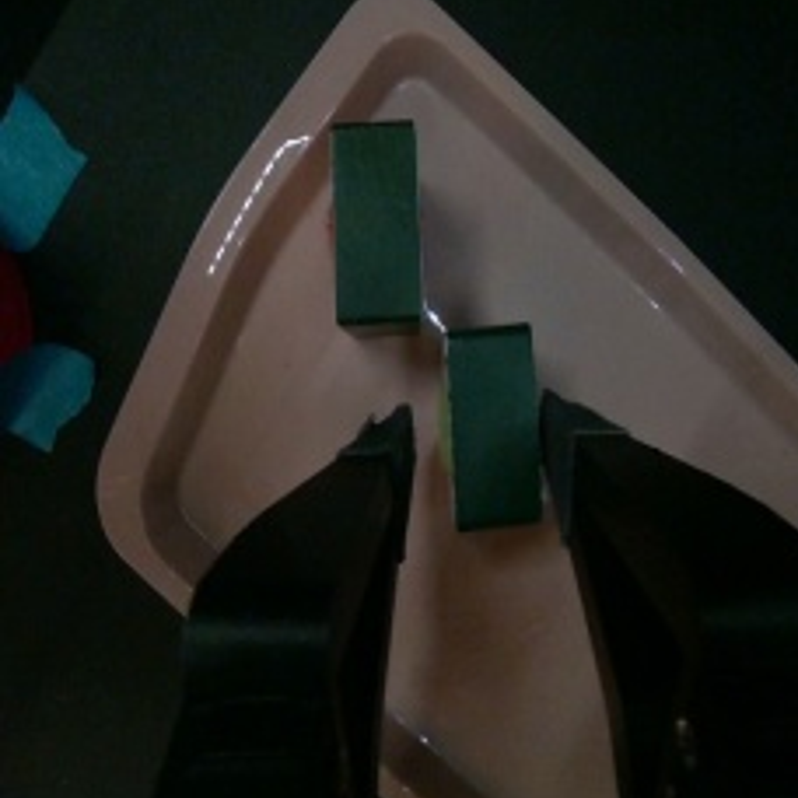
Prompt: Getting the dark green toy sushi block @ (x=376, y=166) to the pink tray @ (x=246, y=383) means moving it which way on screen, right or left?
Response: left

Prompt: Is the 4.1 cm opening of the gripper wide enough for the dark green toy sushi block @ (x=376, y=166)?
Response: Yes

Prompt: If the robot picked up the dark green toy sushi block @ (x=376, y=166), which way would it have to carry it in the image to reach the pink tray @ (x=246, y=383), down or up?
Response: down

